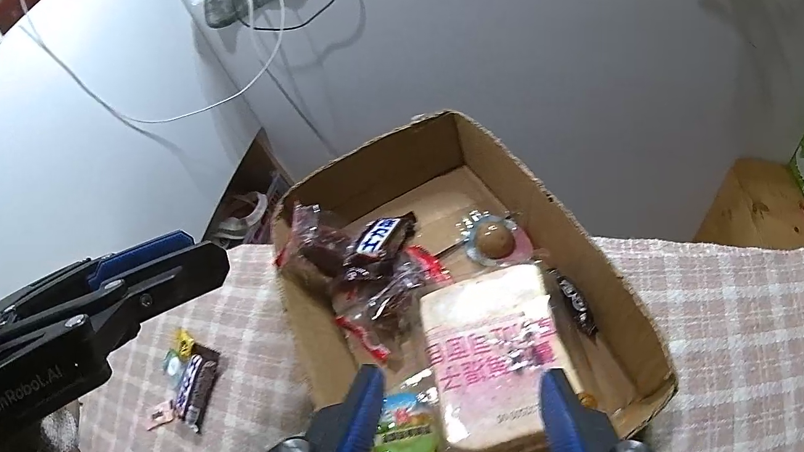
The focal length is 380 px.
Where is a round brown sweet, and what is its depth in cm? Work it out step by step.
Position in the image: (495, 242)
Endpoints: (474, 240), (514, 240)
Apparent size = 514 - 474 = 40 px
Actual size ≈ 2.9 cm
Depth = focal length × actual size / apparent size = 380 × 2.9 / 40 = 27.6 cm
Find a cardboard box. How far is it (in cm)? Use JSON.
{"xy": [437, 166], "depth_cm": 32.2}
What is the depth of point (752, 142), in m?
0.535
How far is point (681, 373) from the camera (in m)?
0.217
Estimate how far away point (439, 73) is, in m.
0.556
